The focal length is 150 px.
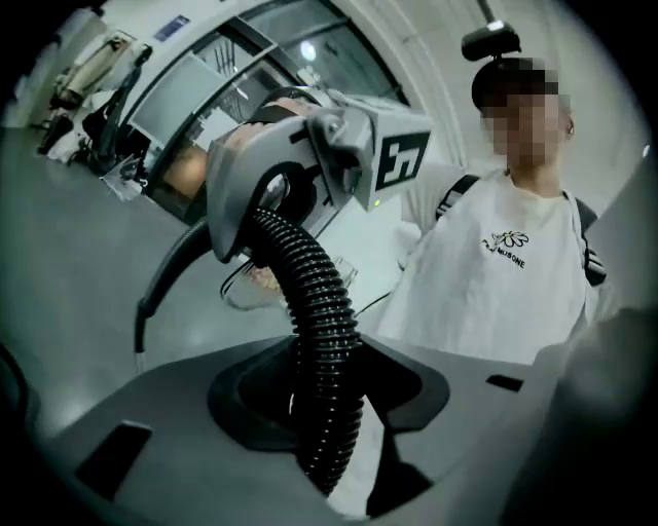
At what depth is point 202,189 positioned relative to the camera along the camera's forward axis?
171.0 centimetres
